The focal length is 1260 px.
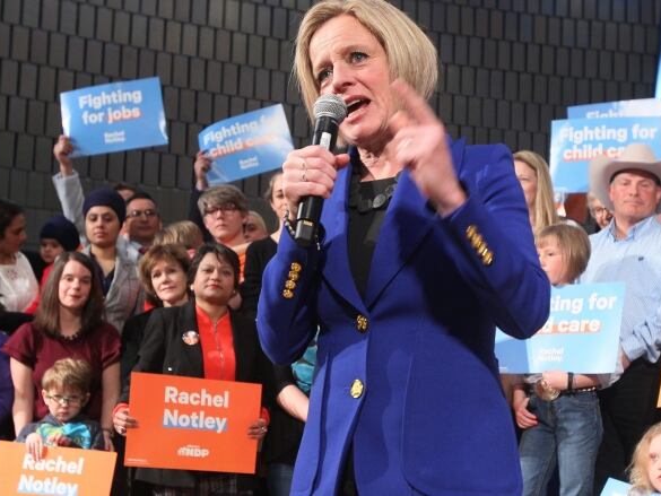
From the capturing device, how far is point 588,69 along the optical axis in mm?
10332

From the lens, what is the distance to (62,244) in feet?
21.9

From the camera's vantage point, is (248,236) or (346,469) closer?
(346,469)

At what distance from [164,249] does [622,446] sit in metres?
2.08

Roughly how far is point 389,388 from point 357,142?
0.40m

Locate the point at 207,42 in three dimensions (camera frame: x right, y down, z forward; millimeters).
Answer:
(-920, -1537, 9469)

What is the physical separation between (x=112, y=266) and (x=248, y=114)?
1.58 metres

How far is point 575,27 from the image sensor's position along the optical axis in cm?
1044

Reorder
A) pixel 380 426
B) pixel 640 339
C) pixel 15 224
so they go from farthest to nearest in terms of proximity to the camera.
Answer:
1. pixel 15 224
2. pixel 640 339
3. pixel 380 426

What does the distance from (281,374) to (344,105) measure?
2.80 m

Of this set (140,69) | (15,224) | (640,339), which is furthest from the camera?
(140,69)

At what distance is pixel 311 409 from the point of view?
1.79 m

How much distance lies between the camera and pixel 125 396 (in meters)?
4.81

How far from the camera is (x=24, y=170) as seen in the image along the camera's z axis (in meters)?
8.59

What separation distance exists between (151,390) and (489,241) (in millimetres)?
3090

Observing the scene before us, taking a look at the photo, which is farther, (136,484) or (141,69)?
(141,69)

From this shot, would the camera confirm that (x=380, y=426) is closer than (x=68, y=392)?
Yes

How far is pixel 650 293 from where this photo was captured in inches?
184

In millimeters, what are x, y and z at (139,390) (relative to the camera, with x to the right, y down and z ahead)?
(-688, 513, 4577)

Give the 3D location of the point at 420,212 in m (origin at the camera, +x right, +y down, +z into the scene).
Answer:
(0.13, -0.05, 1.75)

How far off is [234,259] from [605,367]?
1.58 m

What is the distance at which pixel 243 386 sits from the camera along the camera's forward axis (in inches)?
182

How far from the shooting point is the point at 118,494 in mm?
4823
